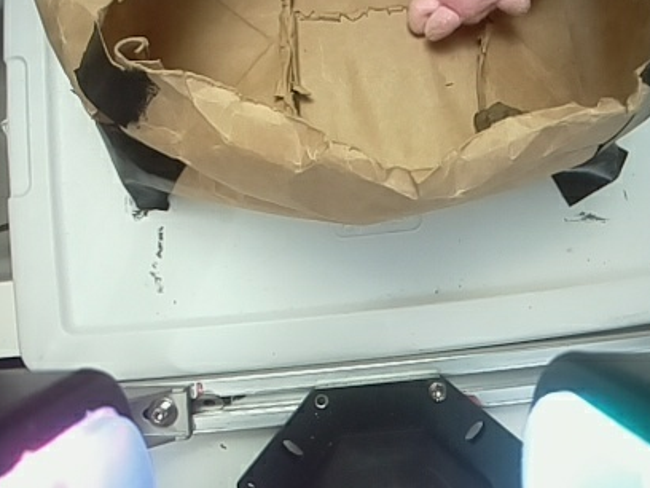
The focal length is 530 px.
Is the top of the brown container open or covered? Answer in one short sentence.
The top of the brown container is open.
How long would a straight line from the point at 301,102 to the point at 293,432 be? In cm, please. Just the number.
17.6
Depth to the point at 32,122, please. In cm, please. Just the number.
30.0
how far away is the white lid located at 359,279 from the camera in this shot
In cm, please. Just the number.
28.9
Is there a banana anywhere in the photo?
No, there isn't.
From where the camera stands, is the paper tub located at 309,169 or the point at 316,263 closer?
paper tub located at 309,169
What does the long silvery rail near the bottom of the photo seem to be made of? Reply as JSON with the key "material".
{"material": "metal"}
